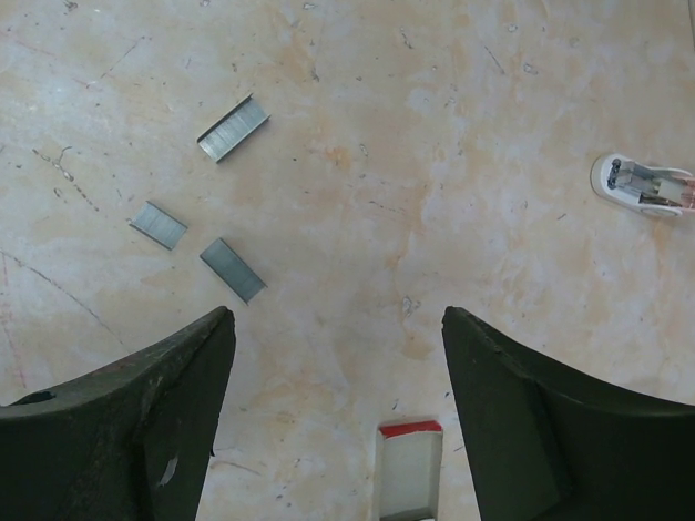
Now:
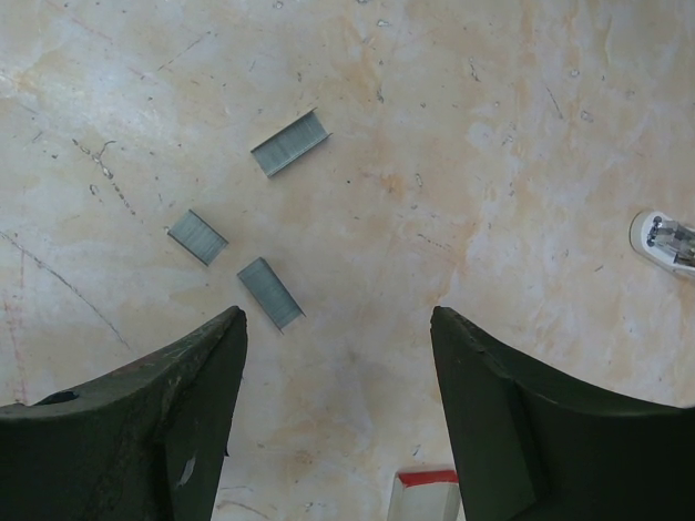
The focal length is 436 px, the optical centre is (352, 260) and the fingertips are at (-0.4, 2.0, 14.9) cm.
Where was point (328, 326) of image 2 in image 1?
[293, 295]
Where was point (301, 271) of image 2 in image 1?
[259, 247]
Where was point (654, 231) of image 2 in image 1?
[614, 173]
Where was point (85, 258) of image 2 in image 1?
[60, 254]
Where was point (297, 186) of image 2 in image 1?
[245, 169]
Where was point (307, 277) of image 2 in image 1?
[266, 252]
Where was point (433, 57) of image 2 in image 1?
[364, 31]
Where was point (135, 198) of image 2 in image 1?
[97, 196]
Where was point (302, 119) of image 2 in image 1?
[241, 105]
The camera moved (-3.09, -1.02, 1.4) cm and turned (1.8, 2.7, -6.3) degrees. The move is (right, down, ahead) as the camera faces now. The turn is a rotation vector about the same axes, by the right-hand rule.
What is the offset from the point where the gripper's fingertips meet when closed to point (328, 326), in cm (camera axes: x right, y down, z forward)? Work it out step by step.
Same point in image 1: (293, 295)
Lens distortion: small
With the camera's turn undone = (293, 295) rotated by (-1.8, -2.7, 6.3) degrees = (267, 301)
Shift in x = 267 − 328 = -61 px
Pixels from centre = 267 − 352 = -85 px
Depth = (focal length × move right − pixels from centre × move ahead) / shift = (436 × (-3.09) − (-85) × 1.4) / (-61) = (-1347.24 − (-119)) / (-61) = -1228.24 / (-61) = 20.1 cm
Right of the camera = (x − centre x) × depth / focal length = (328 − 352) × 20.1 / 436 = -1.1 cm
Down from the camera = (y − centre y) × depth / focal length = (326 − 260) × 20.1 / 436 = 3.0 cm
Offset = (right, down, depth) − fingertips = (-1.1, 3.0, 20.1) − (-0.4, 2.0, 14.9) = (-0.7, 1.0, 5.2) cm
Between the fingers? no
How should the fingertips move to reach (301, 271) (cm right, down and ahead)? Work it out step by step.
Same point in image 1: (259, 247)
Lens distortion: small
With the camera's turn undone = (259, 247) rotated by (-1.8, -2.7, 6.3) degrees = (239, 249)
Shift in x = 239 − 301 = -62 px
Pixels from centre = 239 − 352 = -113 px
Depth = (focal length × move right − pixels from centre × move ahead) / shift = (436 × (-3.09) − (-113) × 1.4) / (-62) = (-1347.24 − (-158.2)) / (-62) = -1189.04 / (-62) = 19.2 cm
Right of the camera = (x − centre x) × depth / focal length = (301 − 352) × 19.2 / 436 = -2.2 cm
Down from the camera = (y − centre y) × depth / focal length = (271 − 260) × 19.2 / 436 = 0.5 cm
Offset = (right, down, depth) − fingertips = (-2.2, 0.5, 19.2) − (-0.4, 2.0, 14.9) = (-1.8, -1.5, 4.3) cm
Between the fingers? no
